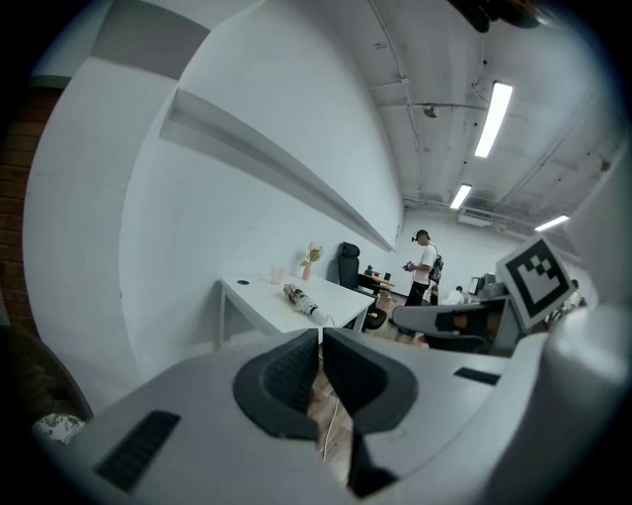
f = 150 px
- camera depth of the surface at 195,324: 0.636 m
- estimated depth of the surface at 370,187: 1.779 m
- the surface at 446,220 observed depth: 4.010 m
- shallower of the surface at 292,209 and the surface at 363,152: the surface at 292,209
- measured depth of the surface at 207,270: 0.671 m
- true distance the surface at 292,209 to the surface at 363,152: 1.137 m
